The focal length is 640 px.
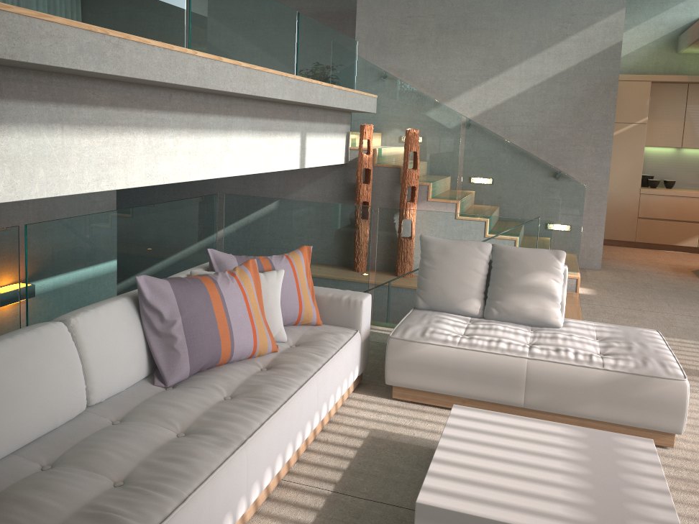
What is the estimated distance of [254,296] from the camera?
328 centimetres

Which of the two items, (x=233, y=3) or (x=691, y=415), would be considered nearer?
(x=691, y=415)

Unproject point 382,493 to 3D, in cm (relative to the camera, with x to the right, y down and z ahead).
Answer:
(15, 101, 288)

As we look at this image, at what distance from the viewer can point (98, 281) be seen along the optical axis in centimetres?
410

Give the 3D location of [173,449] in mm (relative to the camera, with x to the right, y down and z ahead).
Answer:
(-629, 667, 2330)

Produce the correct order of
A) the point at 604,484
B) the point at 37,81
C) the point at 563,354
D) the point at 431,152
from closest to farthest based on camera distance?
1. the point at 604,484
2. the point at 37,81
3. the point at 563,354
4. the point at 431,152

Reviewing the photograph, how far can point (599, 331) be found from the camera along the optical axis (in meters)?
4.07

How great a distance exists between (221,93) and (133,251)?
129 cm

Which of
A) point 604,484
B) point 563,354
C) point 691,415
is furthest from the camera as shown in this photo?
point 691,415

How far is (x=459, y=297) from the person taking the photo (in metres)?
4.21

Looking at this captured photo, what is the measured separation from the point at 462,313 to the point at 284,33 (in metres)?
2.60

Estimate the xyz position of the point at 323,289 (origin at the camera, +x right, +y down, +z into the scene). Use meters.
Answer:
(-0.16, 0.17, 4.00)

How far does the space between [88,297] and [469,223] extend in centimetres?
274

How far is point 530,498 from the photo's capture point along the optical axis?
244 centimetres

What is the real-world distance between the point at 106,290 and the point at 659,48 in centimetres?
901

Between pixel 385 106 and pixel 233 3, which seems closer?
pixel 233 3

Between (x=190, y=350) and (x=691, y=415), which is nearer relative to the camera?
(x=190, y=350)

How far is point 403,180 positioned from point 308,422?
419 cm

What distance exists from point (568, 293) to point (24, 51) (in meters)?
5.66

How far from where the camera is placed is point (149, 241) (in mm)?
4581

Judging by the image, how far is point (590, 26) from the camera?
292 inches

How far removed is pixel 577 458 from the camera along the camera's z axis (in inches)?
109

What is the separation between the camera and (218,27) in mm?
3983
